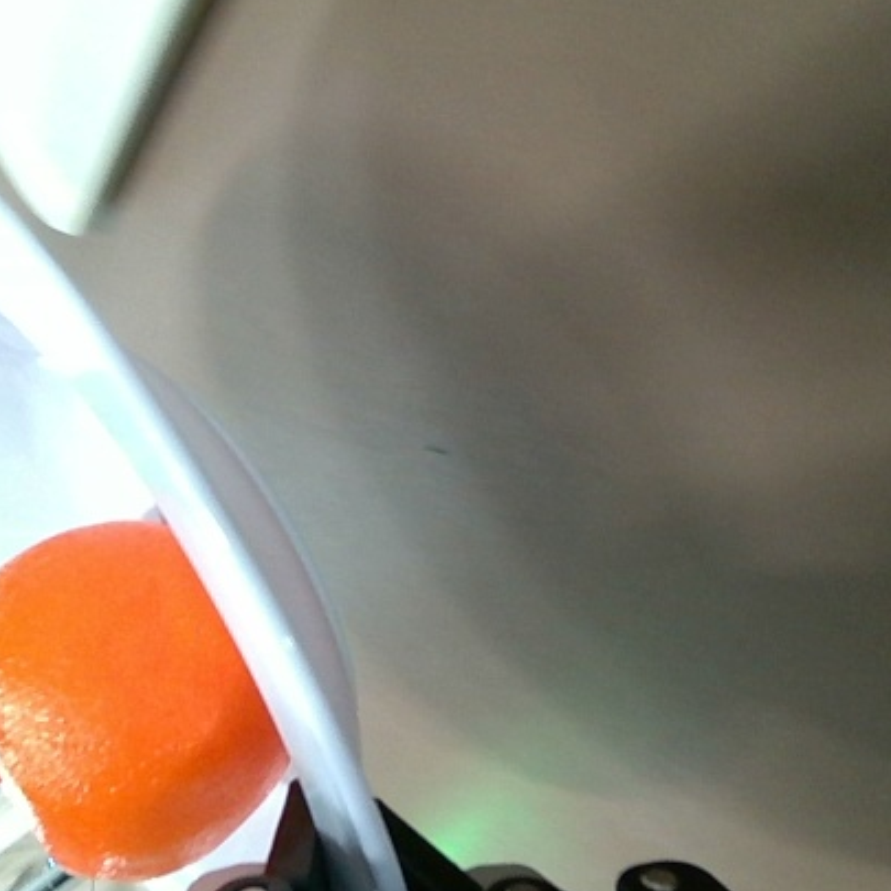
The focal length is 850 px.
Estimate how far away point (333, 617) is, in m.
0.130
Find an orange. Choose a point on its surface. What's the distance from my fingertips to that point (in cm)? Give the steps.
Where the fingertips would meet: at (349, 824), depth ≈ 16.4 cm
Orange: at (104, 698), depth ≈ 13.4 cm
Forward = object depth - fingertip depth = 13.4 - 16.4 = -3.0 cm
Right of the fingertips ≈ -3.7 cm
Down from the fingertips ≈ -3.1 cm
Distance = √(forward² + right² + down²) = √((-3.0)² + (-3.7)² + (-3.1)²) = 5.7 cm
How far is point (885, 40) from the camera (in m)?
0.113
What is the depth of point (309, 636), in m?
0.108
